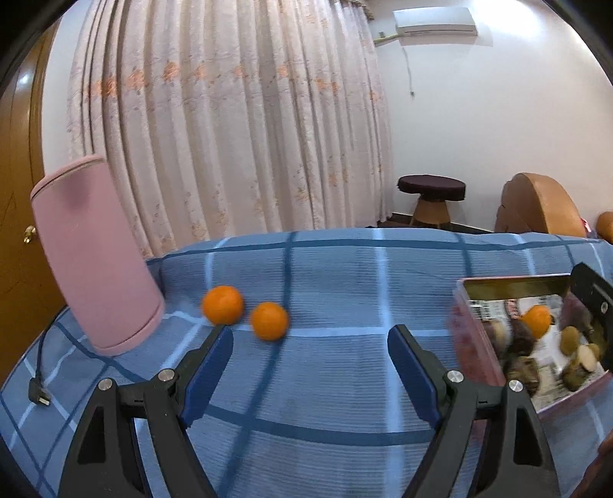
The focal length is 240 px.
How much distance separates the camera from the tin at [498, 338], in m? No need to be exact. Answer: 0.14
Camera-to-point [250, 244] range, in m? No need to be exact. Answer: 0.29
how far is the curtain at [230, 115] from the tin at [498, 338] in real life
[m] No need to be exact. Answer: 1.19
